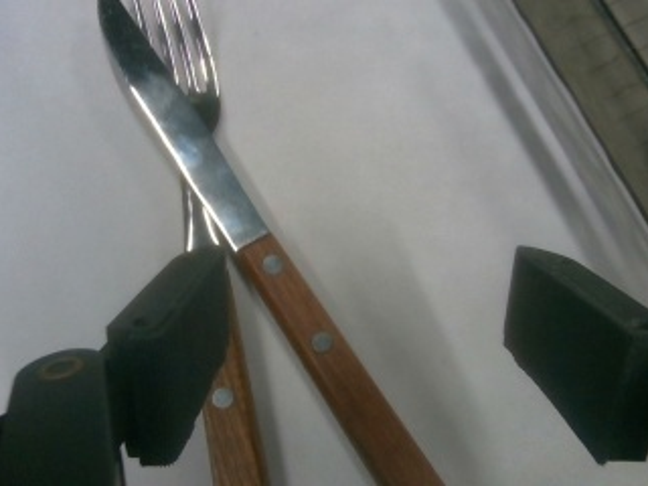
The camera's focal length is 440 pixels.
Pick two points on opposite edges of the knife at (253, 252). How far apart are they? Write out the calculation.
Actual span: about 1.4 cm
Opposite edges: (237, 264), (274, 239)
Span in pixels = sqrt((274 - 237)^2 + (264 - 239)^2) = 45 px
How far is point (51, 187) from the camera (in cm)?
15.0
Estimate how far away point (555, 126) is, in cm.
15.4
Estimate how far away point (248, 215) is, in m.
0.14
